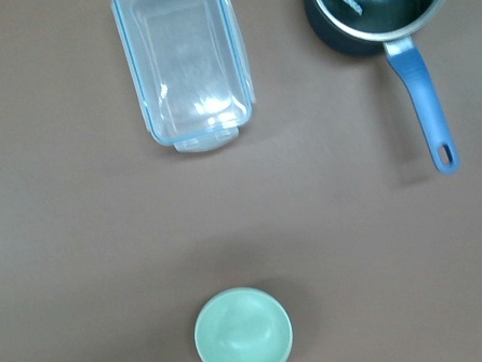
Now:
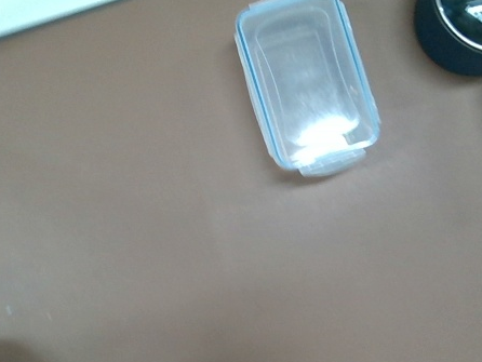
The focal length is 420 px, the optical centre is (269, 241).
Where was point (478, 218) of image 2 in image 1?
[355, 198]
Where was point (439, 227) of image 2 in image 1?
[318, 204]
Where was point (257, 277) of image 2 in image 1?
[144, 246]
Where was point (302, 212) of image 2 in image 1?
[187, 185]
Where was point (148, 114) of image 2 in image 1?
[34, 80]
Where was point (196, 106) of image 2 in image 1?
[82, 75]
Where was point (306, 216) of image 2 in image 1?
[191, 189]
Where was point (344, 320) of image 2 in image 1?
[225, 289]
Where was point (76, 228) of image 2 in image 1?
out of view
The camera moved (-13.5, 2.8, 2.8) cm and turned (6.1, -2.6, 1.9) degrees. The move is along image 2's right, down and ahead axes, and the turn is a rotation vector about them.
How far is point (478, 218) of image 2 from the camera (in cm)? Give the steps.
In image 1: (355, 198)
Lens distortion: small
Corrected for the turn = (355, 198) rotated by (-6.1, 2.6, -1.9) degrees = (374, 239)
Parallax in x = 374 - 478 = -104 px
Pixels from centre = 374 - 269 = 105 px
Depth = (focal length * move right - pixels from centre * move ahead) / parallax = (420 * (-13.5) - 105 * 2.8) / (-104) = (-5670 - 294) / (-104) = -5964 / (-104) = 57.3 cm
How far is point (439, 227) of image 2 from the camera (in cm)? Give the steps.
In image 1: (318, 204)
Lens distortion: small
Corrected for the turn = (318, 204) rotated by (-6.1, 2.6, -1.9) degrees = (337, 247)
Parallax in x = 337 - 439 = -102 px
Pixels from centre = 337 - 269 = 68 px
Depth = (focal length * move right - pixels from centre * move ahead) / parallax = (420 * (-13.5) - 68 * 2.8) / (-102) = (-5670 - 190.4) / (-102) = -5860.4 / (-102) = 57.5 cm
